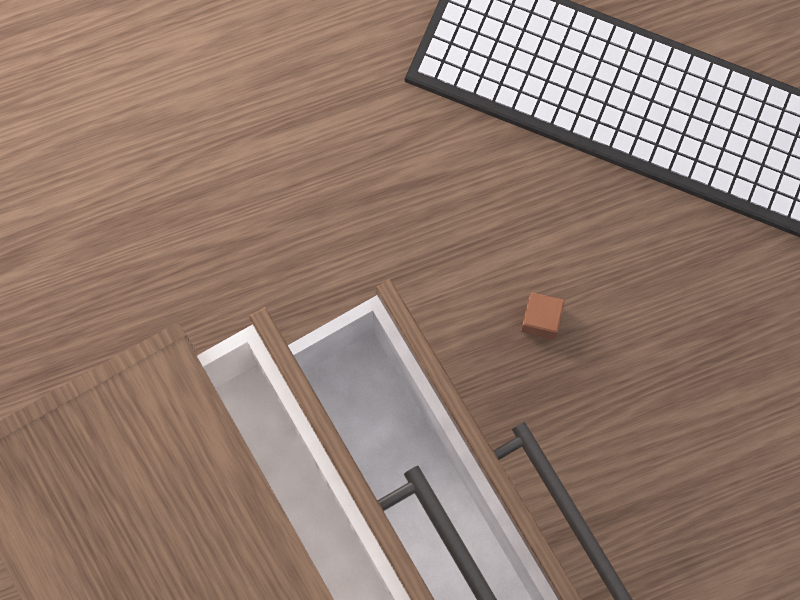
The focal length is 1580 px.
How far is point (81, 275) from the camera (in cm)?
141.9
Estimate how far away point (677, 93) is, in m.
1.445
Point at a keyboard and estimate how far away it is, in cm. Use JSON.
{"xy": [622, 99], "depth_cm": 144.0}
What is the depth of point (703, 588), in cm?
135.5
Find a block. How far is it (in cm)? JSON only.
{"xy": [542, 315], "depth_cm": 137.9}
